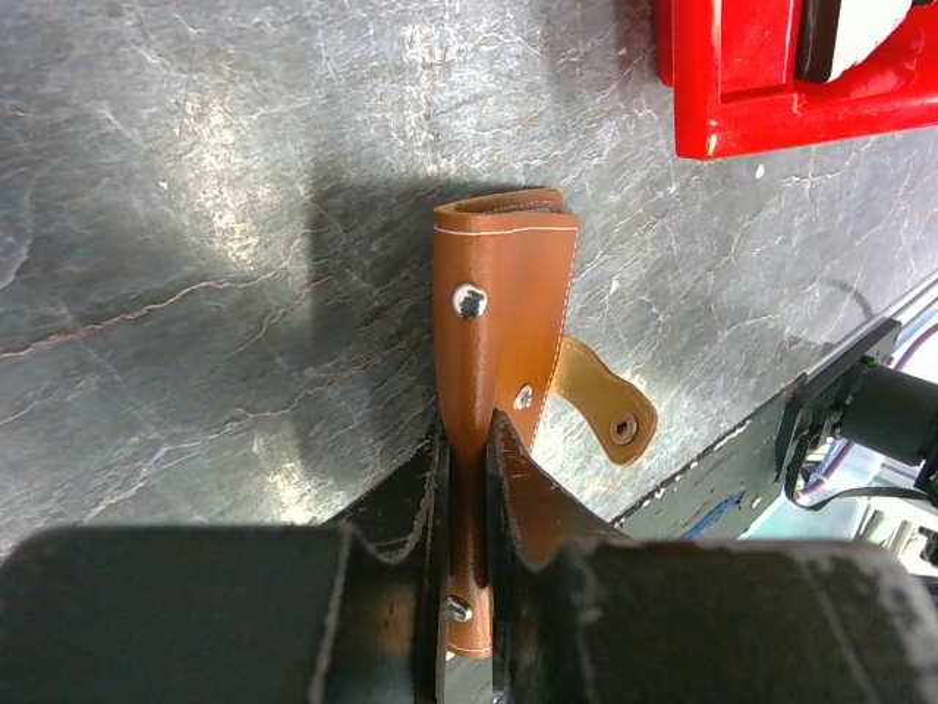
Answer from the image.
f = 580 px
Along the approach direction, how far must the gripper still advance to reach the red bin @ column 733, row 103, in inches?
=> around 2.2 inches
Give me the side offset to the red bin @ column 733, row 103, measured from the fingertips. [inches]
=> 2.6 inches right
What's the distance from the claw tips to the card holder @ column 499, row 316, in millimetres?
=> around 45 millimetres
